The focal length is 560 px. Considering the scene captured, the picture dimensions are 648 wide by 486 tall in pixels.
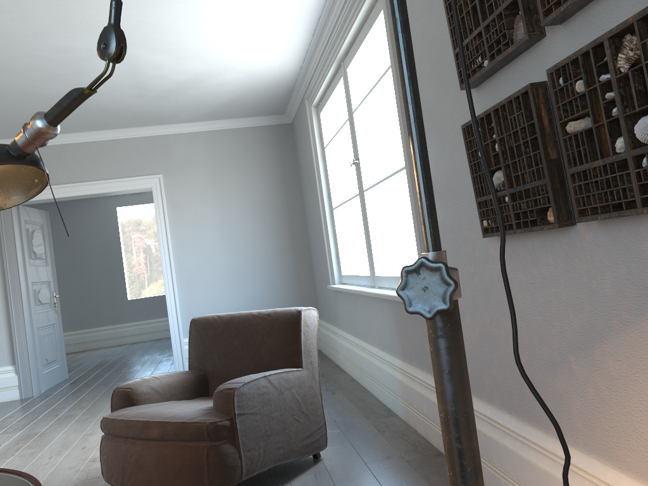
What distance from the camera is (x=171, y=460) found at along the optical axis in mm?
2304

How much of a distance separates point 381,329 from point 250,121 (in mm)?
3539

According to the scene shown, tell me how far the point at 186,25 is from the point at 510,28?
2760mm

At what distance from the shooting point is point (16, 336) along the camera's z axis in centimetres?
591

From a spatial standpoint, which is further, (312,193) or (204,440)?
(312,193)

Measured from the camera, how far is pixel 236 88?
17.5 feet

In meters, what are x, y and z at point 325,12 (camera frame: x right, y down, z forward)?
(0.01, -1.58, 3.92)

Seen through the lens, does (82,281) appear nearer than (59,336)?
No

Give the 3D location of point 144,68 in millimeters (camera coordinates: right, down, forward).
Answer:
(-1440, -1376, 4505)

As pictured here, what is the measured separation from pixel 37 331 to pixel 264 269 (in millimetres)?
2588

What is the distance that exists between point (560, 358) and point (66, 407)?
4711 mm

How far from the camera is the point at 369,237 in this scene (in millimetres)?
3923

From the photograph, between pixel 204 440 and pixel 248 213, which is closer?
pixel 204 440

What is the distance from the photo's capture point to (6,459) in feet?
12.1

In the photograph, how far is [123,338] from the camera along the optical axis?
9895 millimetres

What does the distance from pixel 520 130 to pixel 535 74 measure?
17cm

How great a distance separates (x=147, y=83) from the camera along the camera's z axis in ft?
15.9

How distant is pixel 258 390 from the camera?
2491 mm

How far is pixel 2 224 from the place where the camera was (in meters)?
5.94

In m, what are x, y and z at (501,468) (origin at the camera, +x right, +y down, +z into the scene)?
(0.68, 0.88, 2.16)

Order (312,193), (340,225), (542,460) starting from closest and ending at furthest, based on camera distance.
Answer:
(542,460) → (340,225) → (312,193)

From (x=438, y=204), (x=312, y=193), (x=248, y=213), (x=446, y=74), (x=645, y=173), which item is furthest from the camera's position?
(x=248, y=213)

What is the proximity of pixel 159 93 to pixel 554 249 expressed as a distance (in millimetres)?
4338
